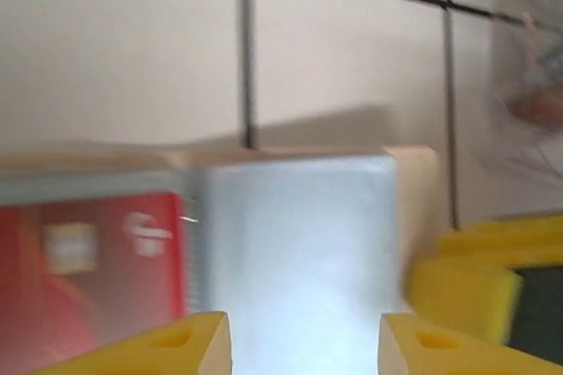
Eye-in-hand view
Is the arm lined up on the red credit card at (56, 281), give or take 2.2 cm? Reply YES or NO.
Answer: NO.
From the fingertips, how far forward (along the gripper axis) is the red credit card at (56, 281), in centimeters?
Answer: 2.3 cm.
